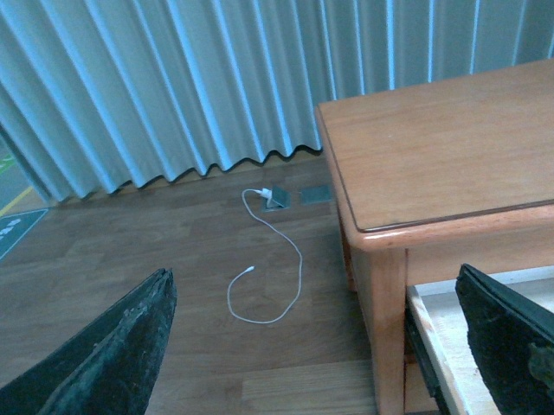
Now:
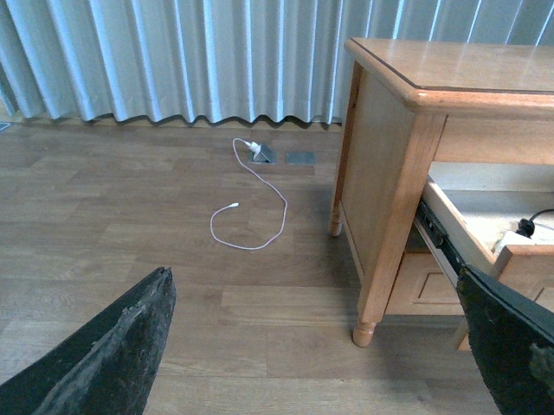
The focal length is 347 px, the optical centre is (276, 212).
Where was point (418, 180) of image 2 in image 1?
[395, 304]
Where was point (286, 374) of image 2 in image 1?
out of view
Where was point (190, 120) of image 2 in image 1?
[203, 172]
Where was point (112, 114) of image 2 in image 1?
[131, 181]
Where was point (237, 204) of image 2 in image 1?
[253, 267]
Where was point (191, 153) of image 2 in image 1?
[207, 211]
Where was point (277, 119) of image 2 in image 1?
[287, 154]
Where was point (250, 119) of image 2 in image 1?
[260, 159]
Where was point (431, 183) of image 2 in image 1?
[414, 298]
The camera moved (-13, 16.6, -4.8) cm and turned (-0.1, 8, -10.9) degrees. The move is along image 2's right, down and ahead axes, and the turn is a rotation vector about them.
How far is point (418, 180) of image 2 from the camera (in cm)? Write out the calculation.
In image 1: (395, 304)
Lens distortion: small
Without the rotation = (395, 304) rotated by (0.1, -8, 10.9) degrees = (325, 316)
Parallax in y = 316 - 180 = 136 px
Pixels from centre = 316 - 212 = 104 px
Depth = (focal length * move down - pixels from centre * move ahead) / parallax = (347 * 16.6 - 104 * (-4.8)) / 136 = (5760.2 - (-499.2)) / 136 = 6259.4 / 136 = 46.0 cm
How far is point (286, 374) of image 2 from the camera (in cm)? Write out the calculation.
In image 1: out of view, so can't triangulate
Depth: about 64.2 cm
